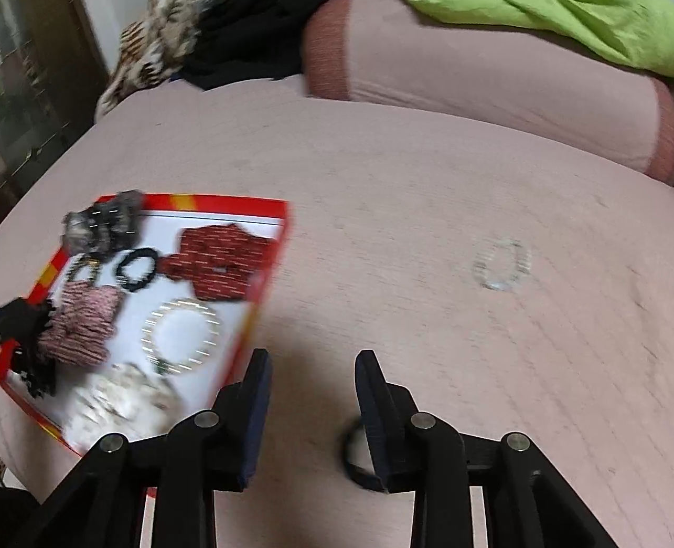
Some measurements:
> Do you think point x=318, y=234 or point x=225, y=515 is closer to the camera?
Point x=225, y=515
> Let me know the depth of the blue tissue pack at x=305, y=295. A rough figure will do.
No blue tissue pack in view
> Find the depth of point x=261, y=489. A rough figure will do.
168 mm
